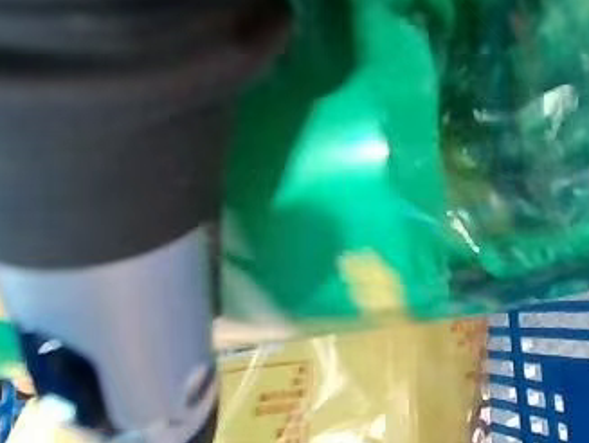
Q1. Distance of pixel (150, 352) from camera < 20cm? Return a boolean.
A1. True

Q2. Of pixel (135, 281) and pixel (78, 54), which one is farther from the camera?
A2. My answer is pixel (135, 281).

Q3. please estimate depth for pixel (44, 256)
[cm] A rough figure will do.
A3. Pixel (44, 256) sits about 7cm away.

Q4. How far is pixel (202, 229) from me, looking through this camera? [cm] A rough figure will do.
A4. That's 7cm.

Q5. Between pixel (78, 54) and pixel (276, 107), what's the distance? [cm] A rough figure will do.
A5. Just about 3cm.

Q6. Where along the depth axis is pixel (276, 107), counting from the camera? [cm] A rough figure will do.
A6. 8cm.

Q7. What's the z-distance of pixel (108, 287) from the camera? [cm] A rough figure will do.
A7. Looks like 7cm.

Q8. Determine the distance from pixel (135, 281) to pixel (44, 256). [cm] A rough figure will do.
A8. It comes to 1cm.

